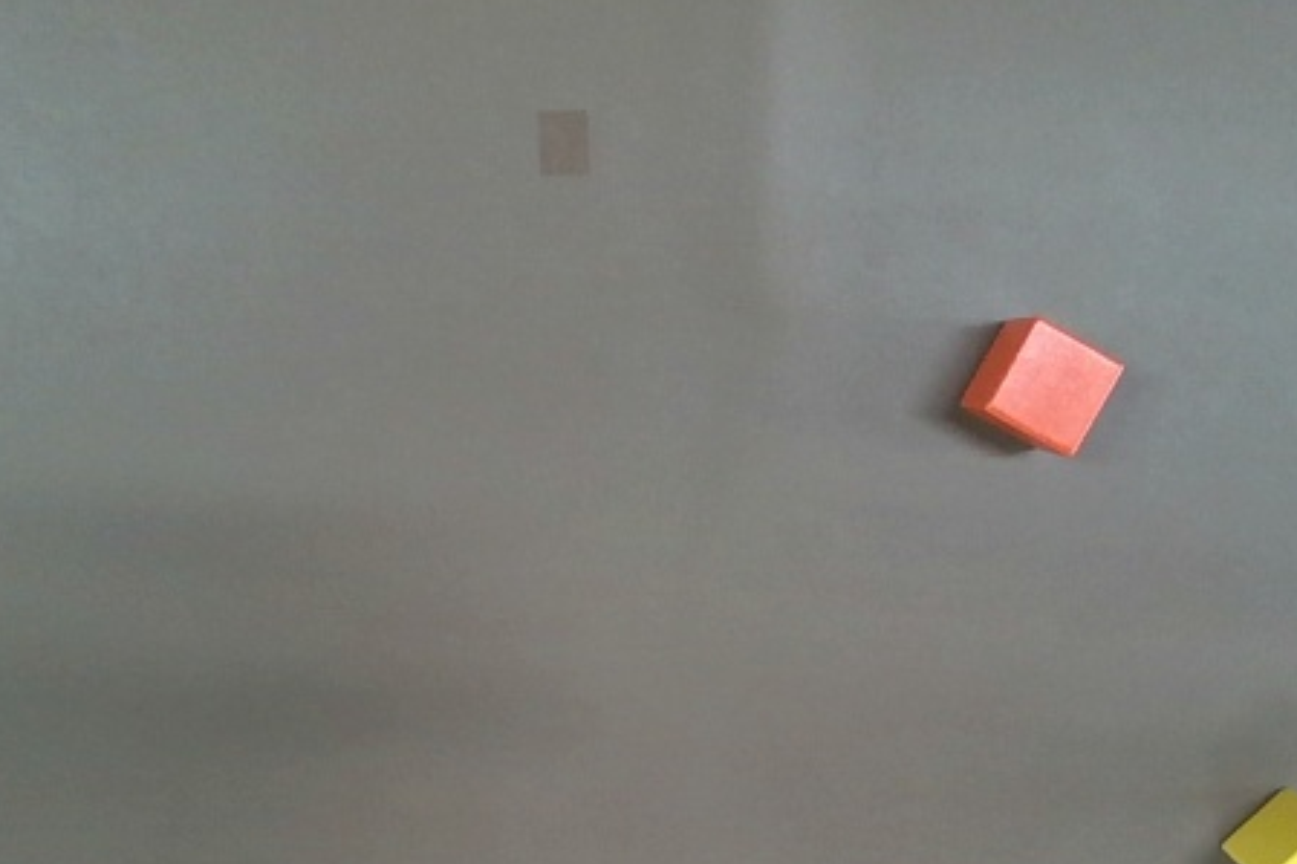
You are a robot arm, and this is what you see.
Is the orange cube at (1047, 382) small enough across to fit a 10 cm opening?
Yes.
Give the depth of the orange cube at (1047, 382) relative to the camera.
518 mm.
